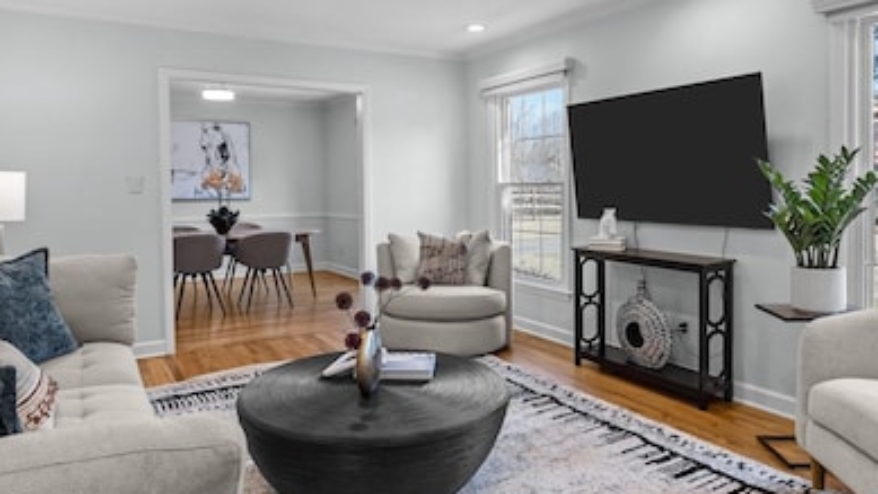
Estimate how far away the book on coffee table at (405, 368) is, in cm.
257.0
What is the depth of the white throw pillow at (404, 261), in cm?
460.2
